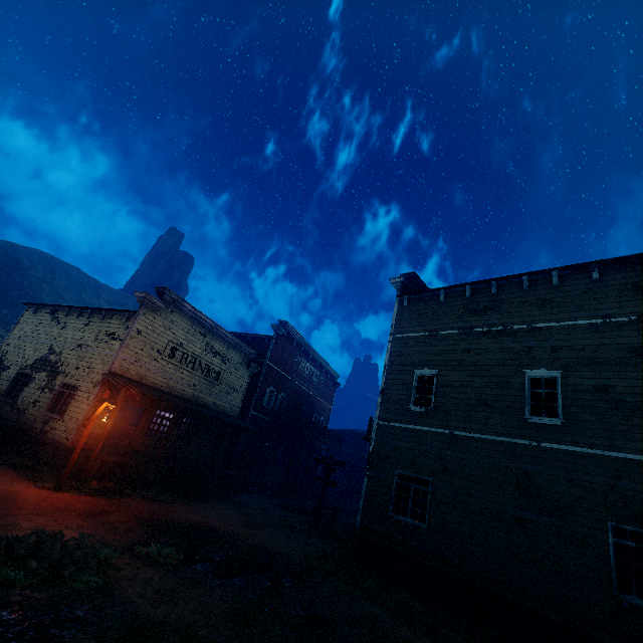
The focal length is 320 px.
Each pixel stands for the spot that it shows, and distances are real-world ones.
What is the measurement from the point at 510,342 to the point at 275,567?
10.5 meters

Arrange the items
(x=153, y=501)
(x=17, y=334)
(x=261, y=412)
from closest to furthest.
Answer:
(x=153, y=501) → (x=17, y=334) → (x=261, y=412)

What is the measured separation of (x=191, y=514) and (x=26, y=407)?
33.0 ft

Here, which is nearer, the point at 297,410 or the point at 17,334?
the point at 17,334

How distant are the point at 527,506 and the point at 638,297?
23.3ft

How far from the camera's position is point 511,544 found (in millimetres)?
9086

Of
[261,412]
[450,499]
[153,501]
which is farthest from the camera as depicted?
[261,412]

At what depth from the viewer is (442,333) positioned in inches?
532

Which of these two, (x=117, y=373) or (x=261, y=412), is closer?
(x=117, y=373)

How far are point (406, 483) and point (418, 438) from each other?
64.9 inches

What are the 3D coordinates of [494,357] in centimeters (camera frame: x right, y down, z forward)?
(630, 130, 1169)

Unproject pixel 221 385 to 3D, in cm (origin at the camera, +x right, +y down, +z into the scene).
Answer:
(-651, 415, 2094)

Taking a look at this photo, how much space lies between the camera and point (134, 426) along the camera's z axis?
70.5 ft

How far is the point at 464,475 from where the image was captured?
10609 millimetres

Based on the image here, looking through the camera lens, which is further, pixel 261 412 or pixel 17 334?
pixel 261 412

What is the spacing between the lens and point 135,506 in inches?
437

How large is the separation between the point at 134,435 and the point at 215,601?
11706mm

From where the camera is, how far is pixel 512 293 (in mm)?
12336

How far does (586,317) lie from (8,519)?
16734 millimetres

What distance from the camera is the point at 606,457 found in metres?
8.63

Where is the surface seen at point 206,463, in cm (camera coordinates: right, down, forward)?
(-720, 890, 2012)

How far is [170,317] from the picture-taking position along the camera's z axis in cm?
1705

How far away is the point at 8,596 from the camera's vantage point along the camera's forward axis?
15.4 ft
